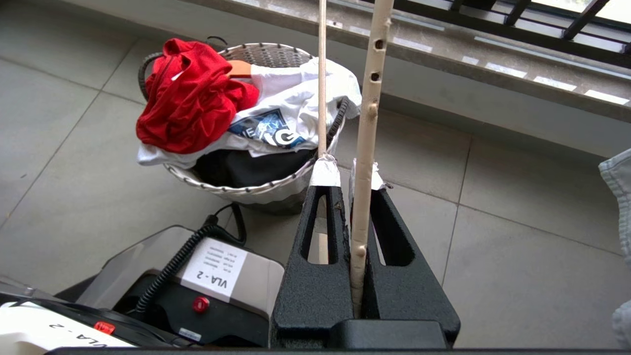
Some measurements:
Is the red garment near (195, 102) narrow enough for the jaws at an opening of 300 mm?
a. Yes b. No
a
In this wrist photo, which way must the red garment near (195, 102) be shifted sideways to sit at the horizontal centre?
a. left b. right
b
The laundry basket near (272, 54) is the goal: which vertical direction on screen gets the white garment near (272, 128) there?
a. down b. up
b
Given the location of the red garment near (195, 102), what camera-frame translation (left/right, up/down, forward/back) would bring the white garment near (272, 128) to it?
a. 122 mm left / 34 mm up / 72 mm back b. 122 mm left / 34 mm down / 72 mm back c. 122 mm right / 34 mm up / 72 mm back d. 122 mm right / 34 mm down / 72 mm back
a
